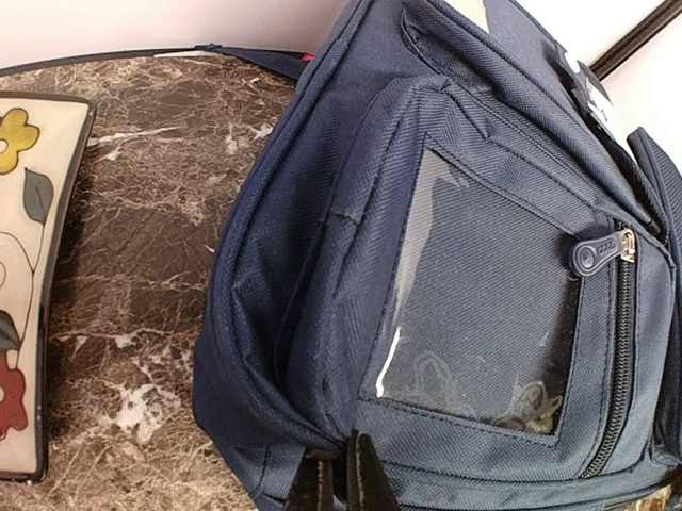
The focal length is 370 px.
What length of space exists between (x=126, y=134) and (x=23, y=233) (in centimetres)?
9.3

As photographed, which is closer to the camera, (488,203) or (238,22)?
(488,203)

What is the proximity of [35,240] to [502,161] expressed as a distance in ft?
0.857

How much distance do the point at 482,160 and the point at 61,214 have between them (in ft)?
0.750

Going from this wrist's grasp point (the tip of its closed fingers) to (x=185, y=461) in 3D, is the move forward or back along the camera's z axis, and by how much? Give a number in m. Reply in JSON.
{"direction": "forward", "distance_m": 0.053}

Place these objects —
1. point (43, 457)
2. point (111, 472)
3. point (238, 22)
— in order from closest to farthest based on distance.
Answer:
point (43, 457) → point (111, 472) → point (238, 22)

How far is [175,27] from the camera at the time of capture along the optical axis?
0.239 metres

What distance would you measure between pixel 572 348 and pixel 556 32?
47.1 cm

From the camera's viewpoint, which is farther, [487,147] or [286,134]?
[487,147]

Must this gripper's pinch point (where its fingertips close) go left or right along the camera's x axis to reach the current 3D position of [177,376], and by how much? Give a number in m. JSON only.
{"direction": "left", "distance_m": 0.078}

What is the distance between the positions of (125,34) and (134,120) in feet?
0.318

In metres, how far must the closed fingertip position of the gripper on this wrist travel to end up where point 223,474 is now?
0.094

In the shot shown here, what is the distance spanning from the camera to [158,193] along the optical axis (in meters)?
0.193

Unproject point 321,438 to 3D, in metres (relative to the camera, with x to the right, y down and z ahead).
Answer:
(-0.003, 0.047, 0.086)

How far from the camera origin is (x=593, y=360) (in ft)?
0.644

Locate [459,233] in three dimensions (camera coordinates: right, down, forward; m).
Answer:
(0.067, -0.012, 0.182)

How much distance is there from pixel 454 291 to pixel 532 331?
6.7 centimetres

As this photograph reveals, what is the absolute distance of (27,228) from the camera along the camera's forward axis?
0.453 feet

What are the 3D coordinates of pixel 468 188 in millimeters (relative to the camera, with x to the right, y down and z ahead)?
(75, -37, 189)

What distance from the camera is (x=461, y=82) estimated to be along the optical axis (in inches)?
7.54

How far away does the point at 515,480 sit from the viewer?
0.150 meters

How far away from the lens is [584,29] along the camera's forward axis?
401mm

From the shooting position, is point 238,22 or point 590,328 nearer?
point 590,328

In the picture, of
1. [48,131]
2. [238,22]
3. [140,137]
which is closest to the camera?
[48,131]

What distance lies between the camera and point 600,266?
8.39 inches

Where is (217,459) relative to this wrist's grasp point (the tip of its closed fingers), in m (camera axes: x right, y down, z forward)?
(-0.057, 0.044, 0.059)

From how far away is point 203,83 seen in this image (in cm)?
23.9
